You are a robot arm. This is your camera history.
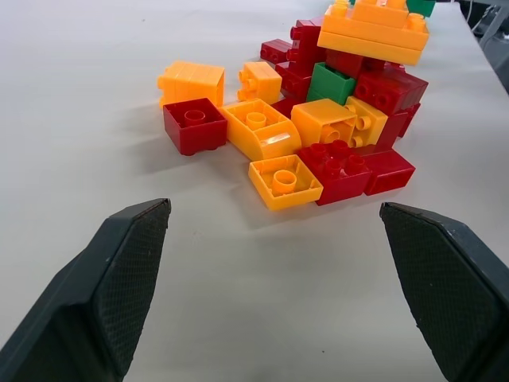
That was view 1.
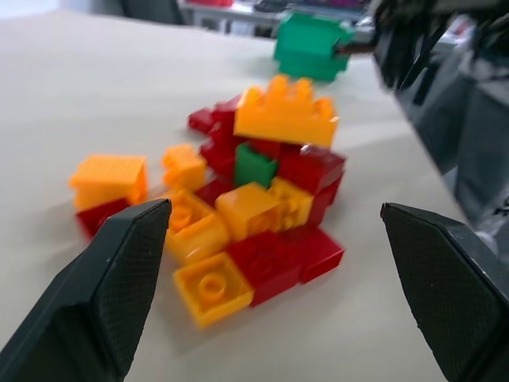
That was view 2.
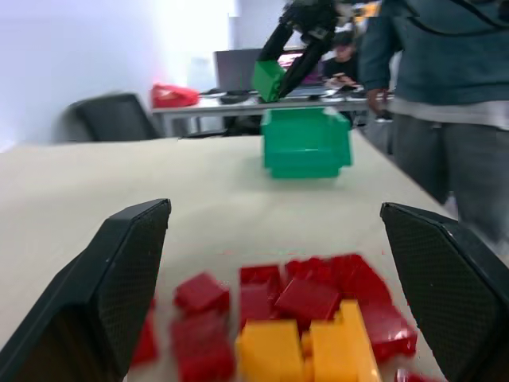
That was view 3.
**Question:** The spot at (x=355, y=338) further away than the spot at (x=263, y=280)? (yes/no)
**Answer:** no

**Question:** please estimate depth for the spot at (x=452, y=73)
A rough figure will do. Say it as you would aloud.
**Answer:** thirty-three inches

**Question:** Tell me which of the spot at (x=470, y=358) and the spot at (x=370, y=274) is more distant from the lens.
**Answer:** the spot at (x=370, y=274)

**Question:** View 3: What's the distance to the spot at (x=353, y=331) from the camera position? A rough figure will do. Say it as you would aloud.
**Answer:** seven inches

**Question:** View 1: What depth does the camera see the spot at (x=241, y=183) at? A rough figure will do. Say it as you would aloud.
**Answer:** seven inches

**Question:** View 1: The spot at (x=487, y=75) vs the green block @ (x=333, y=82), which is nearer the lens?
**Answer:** the green block @ (x=333, y=82)

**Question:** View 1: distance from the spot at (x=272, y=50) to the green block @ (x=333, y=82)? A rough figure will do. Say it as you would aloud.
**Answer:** four inches

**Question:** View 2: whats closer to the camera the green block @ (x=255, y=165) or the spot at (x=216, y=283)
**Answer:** the spot at (x=216, y=283)

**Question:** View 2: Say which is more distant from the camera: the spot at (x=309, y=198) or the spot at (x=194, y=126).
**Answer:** the spot at (x=194, y=126)

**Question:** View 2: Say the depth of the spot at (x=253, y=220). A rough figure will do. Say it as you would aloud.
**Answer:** seven inches

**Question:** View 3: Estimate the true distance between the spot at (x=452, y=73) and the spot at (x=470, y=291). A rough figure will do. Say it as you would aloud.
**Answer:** thirty-nine inches

